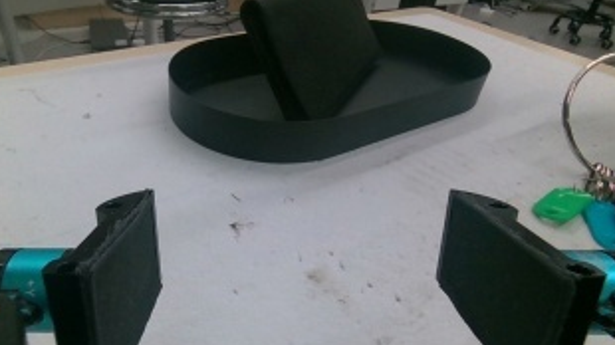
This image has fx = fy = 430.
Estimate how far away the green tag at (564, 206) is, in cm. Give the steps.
True size ≈ 1.9 cm
Edges: (551, 193), (574, 216)
Apparent size = √((574 − 551)² + (216 − 193)²) = 33 px
Depth = focal length × true size / apparent size = 430 × 1.9 / 33 = 24.8 cm
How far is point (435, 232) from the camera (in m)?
0.238
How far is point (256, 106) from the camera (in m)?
0.339
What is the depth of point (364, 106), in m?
0.356
